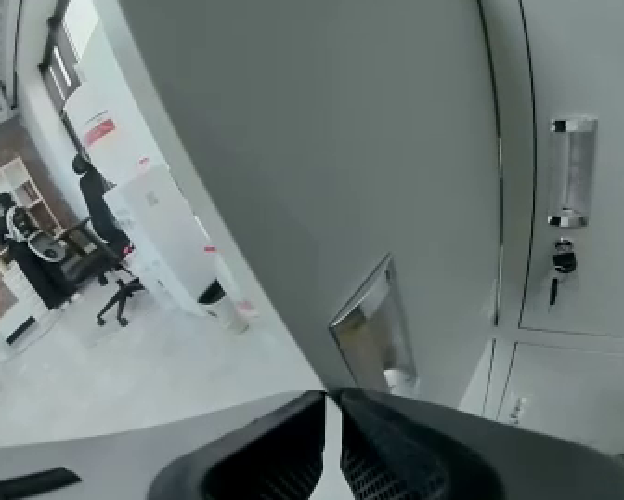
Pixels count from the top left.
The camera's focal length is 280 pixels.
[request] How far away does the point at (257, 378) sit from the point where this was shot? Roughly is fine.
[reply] 110 centimeters
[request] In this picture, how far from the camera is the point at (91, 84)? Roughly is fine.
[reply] 102 centimeters
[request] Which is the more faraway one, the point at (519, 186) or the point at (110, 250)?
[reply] The point at (110, 250)
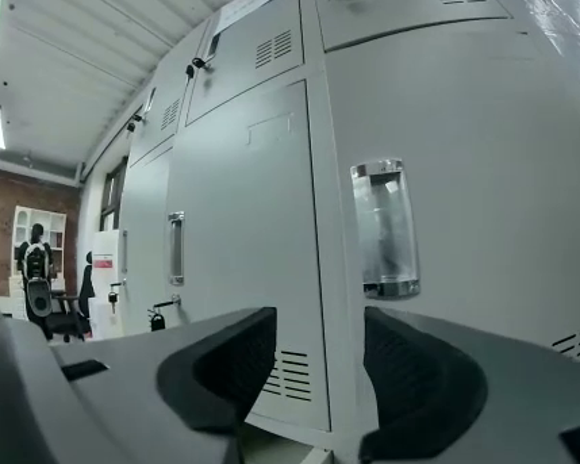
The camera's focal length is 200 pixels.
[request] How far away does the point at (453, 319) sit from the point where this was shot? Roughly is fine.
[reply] 13 centimeters
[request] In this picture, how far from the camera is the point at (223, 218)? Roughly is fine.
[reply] 26 centimeters
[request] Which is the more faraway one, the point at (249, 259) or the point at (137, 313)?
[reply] The point at (137, 313)
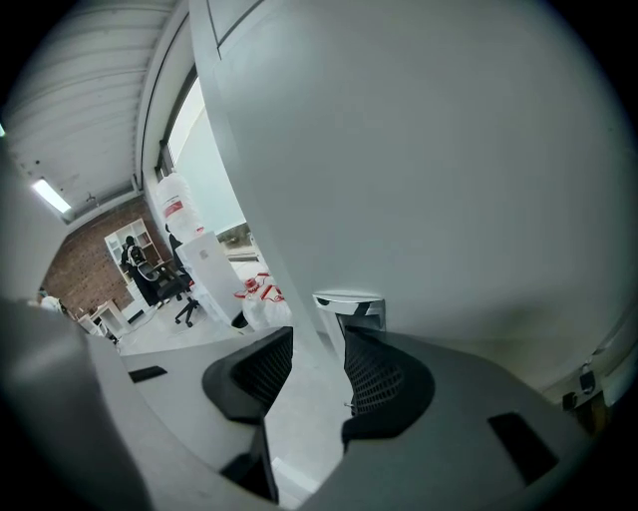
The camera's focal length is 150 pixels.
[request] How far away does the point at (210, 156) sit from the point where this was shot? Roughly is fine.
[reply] 114 centimeters
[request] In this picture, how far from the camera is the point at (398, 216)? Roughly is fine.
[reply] 5 centimeters
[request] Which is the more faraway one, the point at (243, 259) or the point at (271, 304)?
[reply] The point at (243, 259)
